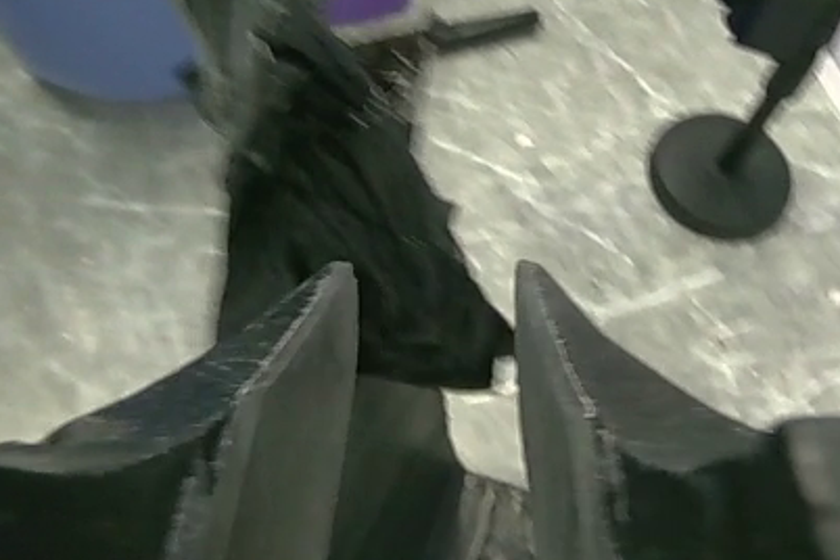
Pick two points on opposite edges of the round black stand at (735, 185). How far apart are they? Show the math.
Real size ≈ 10.3 cm
Opposite edges: (659, 142), (782, 213)
Apparent size = √((782 - 659)² + (213 - 142)²) = 142 px
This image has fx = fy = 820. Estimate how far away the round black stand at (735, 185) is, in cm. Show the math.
Depth = focal length · real size / apparent size = 820 · 10.3 / 142 = 59.5 cm
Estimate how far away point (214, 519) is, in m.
0.070
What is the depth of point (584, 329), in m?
0.110
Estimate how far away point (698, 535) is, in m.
0.046
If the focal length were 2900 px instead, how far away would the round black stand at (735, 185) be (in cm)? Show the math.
Depth = focal length · real size / apparent size = 2900 · 10.3 / 142 = 210.4 cm
